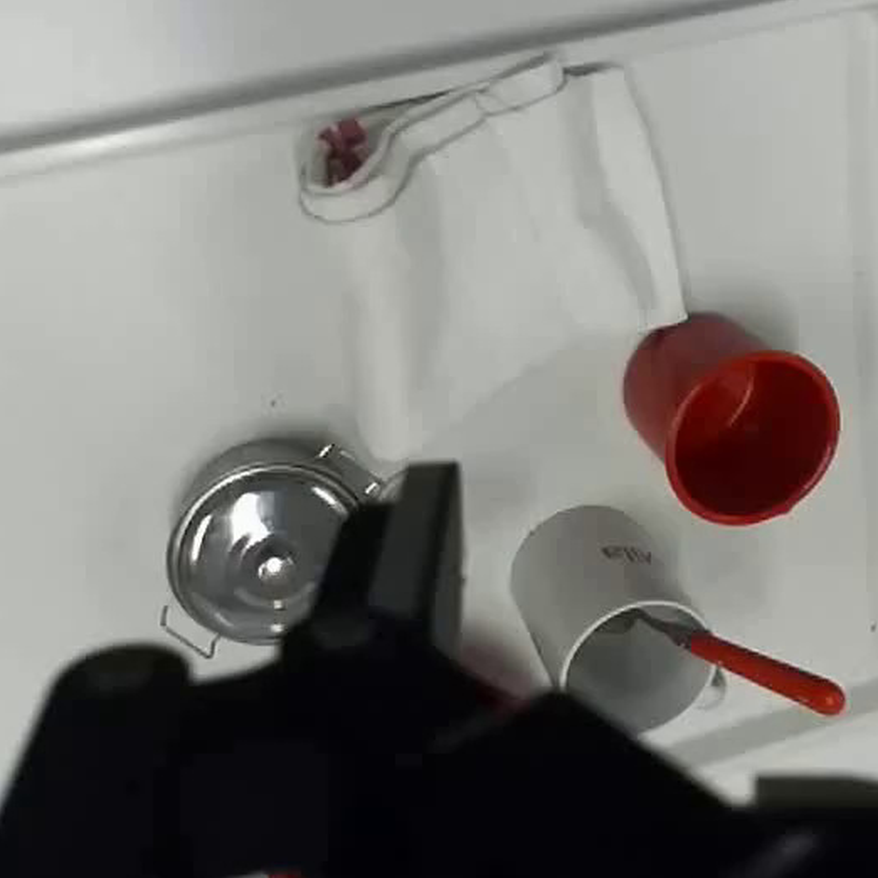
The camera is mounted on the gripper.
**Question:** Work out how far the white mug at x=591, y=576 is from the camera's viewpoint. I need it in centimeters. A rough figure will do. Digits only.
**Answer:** 62

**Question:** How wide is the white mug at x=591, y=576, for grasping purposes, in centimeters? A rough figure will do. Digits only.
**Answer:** 8

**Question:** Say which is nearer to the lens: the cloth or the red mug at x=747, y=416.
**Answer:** cloth

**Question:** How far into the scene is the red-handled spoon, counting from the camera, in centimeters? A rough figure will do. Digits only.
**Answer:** 60

